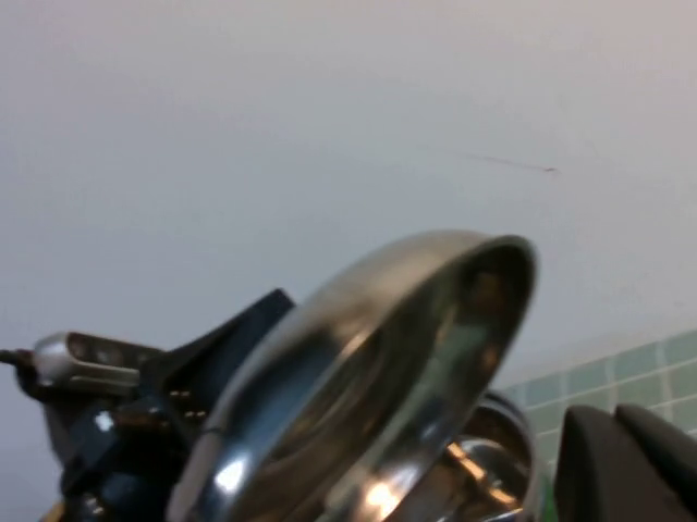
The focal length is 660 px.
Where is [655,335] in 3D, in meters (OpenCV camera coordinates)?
(0.297, 0.058, 0.642)

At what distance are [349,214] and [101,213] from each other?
31.3cm

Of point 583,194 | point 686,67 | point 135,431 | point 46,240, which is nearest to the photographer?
point 135,431

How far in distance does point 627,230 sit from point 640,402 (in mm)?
164

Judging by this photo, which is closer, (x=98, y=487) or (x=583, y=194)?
(x=98, y=487)

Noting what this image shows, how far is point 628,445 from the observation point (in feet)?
0.321

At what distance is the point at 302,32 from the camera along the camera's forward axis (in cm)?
61.3

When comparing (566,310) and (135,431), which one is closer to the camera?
(135,431)

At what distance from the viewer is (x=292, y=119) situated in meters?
0.665

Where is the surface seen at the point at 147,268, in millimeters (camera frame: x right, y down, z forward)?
(-249, -9, 827)

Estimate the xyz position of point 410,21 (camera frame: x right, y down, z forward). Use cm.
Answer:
(5.5, -22.3, 58.2)

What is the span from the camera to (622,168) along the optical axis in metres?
0.600

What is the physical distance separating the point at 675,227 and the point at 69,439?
0.546 m

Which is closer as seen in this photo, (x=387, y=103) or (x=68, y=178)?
(x=387, y=103)

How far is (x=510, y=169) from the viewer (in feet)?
2.070

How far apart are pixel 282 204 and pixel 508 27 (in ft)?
0.966

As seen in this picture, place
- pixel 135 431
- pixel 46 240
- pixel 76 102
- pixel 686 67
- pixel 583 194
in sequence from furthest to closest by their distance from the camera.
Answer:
pixel 46 240 → pixel 76 102 → pixel 583 194 → pixel 686 67 → pixel 135 431

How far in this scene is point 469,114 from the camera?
613 mm

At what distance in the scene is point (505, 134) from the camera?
0.614 meters

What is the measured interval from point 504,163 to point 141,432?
17.67 inches

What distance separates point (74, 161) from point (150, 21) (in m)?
0.211

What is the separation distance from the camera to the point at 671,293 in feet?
2.138

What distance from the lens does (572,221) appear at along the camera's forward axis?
642 millimetres
